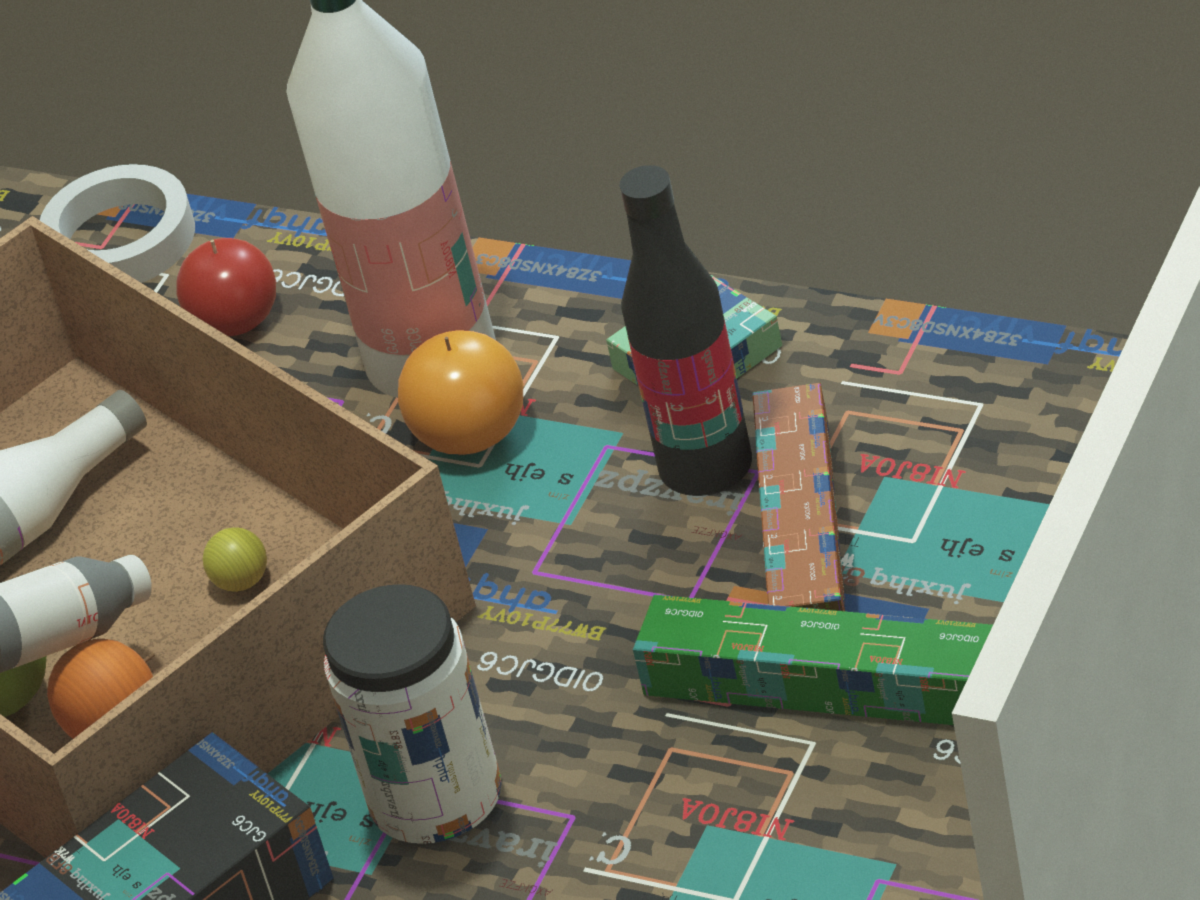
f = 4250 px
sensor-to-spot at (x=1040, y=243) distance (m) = 4.13
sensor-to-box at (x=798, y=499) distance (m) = 2.58
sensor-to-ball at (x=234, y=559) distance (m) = 2.62
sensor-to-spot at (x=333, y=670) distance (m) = 2.40
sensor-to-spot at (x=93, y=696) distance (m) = 2.53
